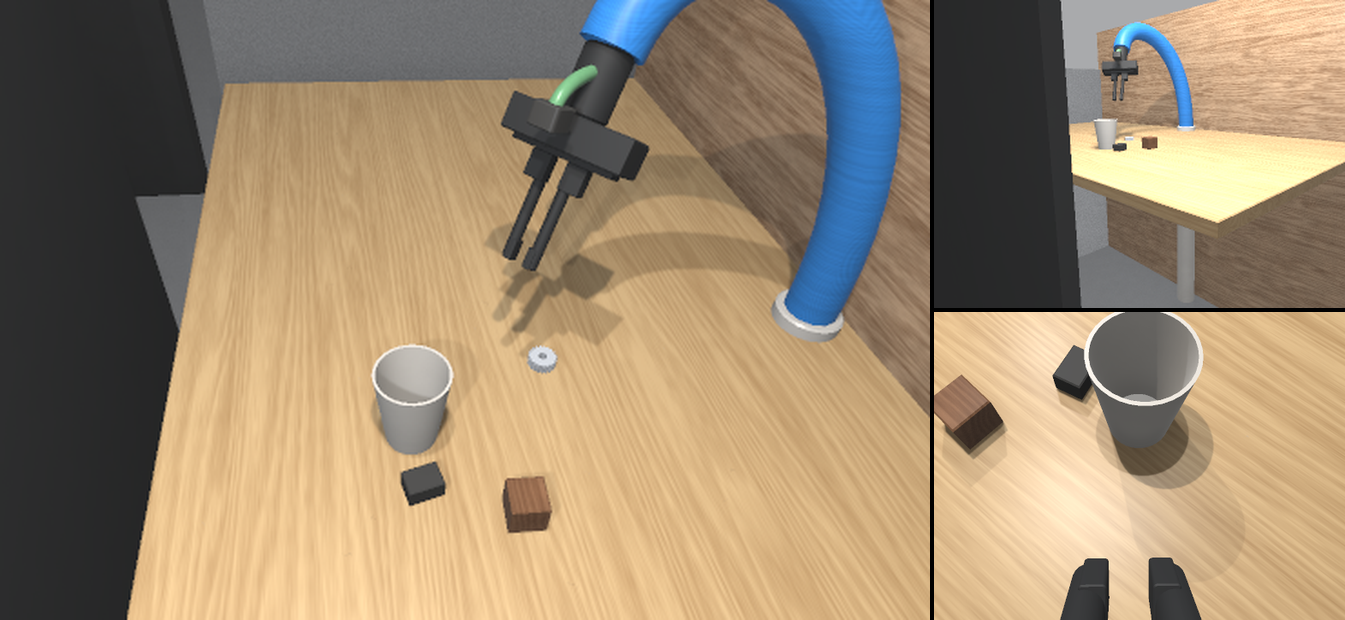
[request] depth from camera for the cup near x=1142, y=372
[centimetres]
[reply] 32.6
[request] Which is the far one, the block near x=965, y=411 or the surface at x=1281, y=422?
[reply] surface at x=1281, y=422
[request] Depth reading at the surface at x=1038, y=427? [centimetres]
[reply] 34.1
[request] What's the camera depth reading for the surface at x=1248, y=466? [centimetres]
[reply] 33.6
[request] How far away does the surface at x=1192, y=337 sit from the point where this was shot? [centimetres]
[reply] 26.4
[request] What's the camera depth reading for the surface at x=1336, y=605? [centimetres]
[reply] 29.8
